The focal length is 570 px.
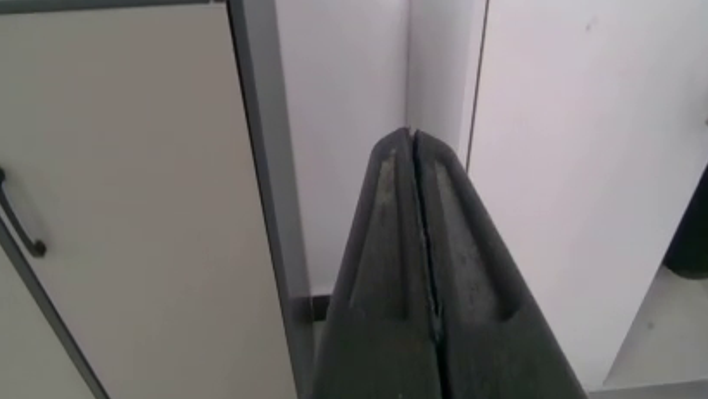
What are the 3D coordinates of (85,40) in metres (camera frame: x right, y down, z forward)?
(-0.207, -0.123, 0.432)

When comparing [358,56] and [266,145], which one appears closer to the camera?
[266,145]

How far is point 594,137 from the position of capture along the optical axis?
51.7cm

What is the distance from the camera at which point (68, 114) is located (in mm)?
473

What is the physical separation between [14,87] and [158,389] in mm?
441

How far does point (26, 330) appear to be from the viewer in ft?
2.12

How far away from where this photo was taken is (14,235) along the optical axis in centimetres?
55.7

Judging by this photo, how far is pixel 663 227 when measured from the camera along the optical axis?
0.60m

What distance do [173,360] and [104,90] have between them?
37.3cm

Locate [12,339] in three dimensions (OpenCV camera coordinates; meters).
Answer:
(-0.388, 0.159, 0.655)

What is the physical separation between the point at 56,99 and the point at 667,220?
1.992 ft

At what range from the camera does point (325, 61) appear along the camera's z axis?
76.9 cm

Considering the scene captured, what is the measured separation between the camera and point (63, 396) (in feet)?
2.41

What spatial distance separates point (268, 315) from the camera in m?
0.66

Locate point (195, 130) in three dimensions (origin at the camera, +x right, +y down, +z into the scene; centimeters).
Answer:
(-13.7, -6.0, 49.1)

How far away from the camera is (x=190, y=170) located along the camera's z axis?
1.699 ft

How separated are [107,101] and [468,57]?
301mm

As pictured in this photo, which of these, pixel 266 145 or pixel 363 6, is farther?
pixel 363 6

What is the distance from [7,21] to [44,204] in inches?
7.14

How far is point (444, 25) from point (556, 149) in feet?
0.53
